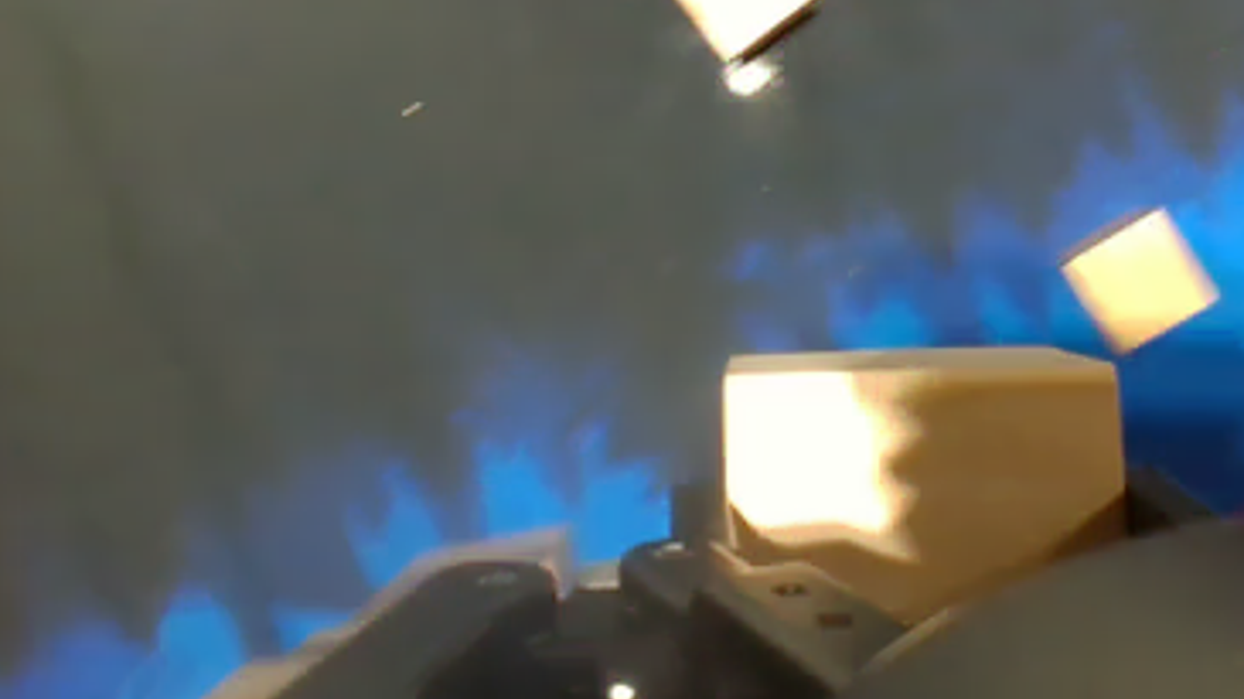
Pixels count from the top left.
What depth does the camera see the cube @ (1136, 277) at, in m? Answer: About 0.436 m.
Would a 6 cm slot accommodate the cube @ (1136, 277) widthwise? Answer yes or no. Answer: Yes.
